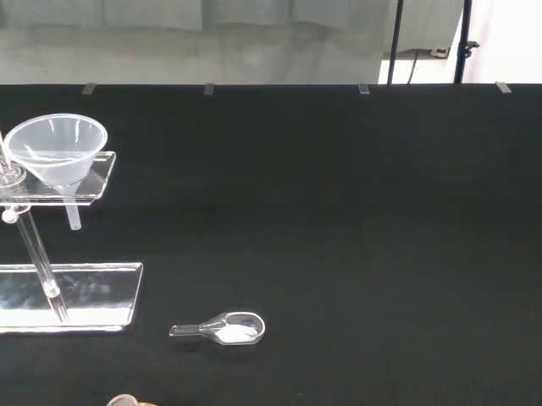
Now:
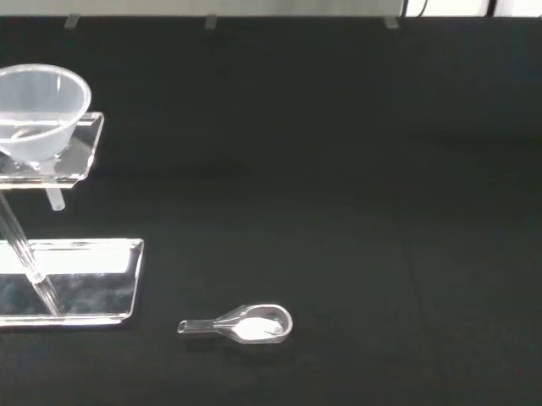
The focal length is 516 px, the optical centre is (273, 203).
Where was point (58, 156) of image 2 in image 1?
[78, 183]
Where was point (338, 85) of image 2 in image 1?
[316, 140]
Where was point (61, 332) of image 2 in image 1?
[70, 337]
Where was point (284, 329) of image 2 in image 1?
[258, 333]
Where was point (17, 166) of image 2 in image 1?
[46, 189]
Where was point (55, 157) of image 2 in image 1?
[76, 183]
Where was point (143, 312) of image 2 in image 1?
[141, 320]
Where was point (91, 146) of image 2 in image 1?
[105, 177]
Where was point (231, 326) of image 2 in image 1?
[214, 330]
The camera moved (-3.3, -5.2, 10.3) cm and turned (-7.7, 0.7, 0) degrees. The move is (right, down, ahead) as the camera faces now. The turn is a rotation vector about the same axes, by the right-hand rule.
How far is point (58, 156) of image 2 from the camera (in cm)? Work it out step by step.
Match in image 1: (78, 183)
Lens distortion: small
Corrected for the turn = (78, 183) rotated by (7.7, -0.7, 0) degrees = (68, 112)
Shift in y = 112 - 156 = -44 px
Pixels from centre = 112 - 203 = -91 px
Depth = (focal length · move down - pixels from centre · move ahead) / shift = (516 · (-5.2) - (-91) · 10.3) / (-44) = (-2683.2 - (-937.3)) / (-44) = -1745.9 / (-44) = 39.7 cm
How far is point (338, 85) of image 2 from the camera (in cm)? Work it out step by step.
Match in image 1: (316, 140)
Lens distortion: small
Corrected for the turn = (316, 140) rotated by (7.7, -0.7, 0) degrees = (311, 68)
Shift in x = 311 - 338 = -27 px
Pixels from centre = 311 - 273 = 38 px
Depth = (focal length · move right - pixels from centre · move ahead) / shift = (516 · (-3.3) - 38 · 10.3) / (-27) = (-1702.8 - 391.4) / (-27) = -2094.2 / (-27) = 77.6 cm
